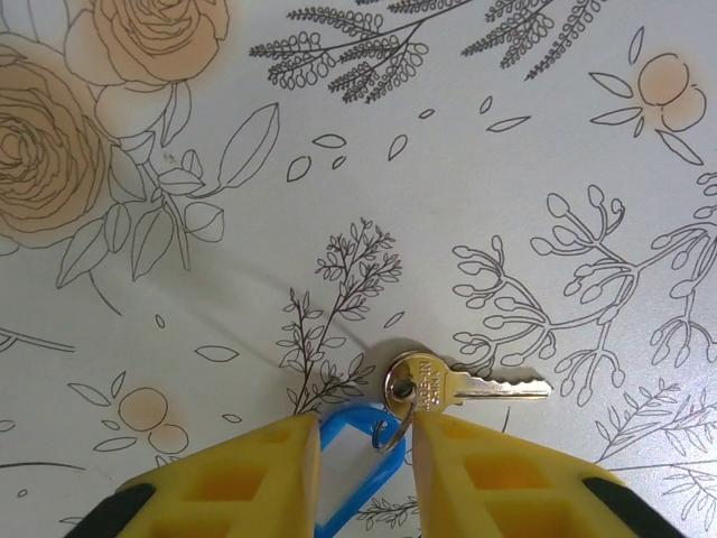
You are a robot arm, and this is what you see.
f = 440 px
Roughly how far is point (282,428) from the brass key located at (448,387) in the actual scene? About 42mm.
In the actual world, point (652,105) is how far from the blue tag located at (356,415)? It's about 95mm.
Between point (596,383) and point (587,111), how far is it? Around 65mm.
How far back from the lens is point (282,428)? It's 83mm away.
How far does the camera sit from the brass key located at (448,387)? I'd say 105mm.
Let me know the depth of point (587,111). Maybe 92mm.
